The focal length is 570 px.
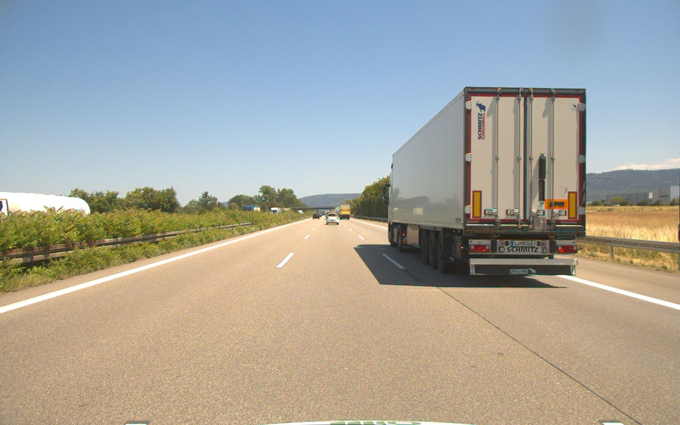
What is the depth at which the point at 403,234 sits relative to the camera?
2235 centimetres

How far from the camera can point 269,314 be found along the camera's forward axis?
28.1ft

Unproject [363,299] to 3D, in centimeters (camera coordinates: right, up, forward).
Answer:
(32, -153, 1022)

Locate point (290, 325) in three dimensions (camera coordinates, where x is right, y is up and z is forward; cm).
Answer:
(-75, -151, 780)

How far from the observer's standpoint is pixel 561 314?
8.71 metres

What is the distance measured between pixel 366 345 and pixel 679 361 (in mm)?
3326

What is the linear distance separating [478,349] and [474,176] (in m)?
5.31

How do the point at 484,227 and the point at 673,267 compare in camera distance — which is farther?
the point at 673,267

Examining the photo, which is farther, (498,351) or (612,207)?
(612,207)

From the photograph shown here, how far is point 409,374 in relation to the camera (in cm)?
552

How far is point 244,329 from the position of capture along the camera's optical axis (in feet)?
24.7

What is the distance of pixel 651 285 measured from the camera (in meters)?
12.5

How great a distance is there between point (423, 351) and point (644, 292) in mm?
7088

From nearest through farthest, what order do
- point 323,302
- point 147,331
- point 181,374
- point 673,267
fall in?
1. point 181,374
2. point 147,331
3. point 323,302
4. point 673,267

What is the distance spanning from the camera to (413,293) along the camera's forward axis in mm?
10948

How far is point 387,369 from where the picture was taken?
571 cm

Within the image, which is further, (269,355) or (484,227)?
(484,227)

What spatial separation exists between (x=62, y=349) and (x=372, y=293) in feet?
19.6

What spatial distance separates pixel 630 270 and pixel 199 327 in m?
12.7

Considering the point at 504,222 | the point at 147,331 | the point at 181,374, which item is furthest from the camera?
the point at 504,222

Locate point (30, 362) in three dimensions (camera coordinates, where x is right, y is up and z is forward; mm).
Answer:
(-3200, -1482, 5806)

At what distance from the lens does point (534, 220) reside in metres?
10.9

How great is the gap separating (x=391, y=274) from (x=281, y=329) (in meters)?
7.03
